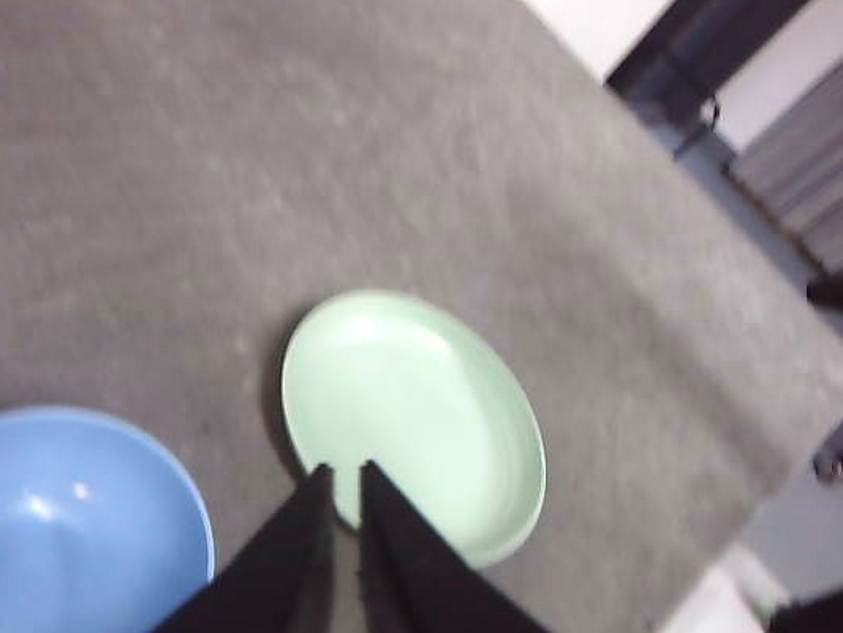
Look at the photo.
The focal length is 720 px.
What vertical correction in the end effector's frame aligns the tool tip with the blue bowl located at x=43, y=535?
The up/down move of the end effector in its own frame that lines it up with the blue bowl located at x=43, y=535 is 6.2 inches down.
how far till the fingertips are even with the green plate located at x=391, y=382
The green plate located at x=391, y=382: 14.1 inches.
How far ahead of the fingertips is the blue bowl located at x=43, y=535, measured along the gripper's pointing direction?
7.5 inches forward.
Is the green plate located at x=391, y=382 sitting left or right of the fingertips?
Right, no doubt.
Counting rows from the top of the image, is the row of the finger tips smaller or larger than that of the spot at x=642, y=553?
The row number is smaller for the finger tips.
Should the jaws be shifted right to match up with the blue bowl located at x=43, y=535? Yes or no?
No
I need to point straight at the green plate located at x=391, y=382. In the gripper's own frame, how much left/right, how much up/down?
It's 1.2 inches right and 6.2 inches down in the gripper's frame.
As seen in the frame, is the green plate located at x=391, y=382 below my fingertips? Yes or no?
No.
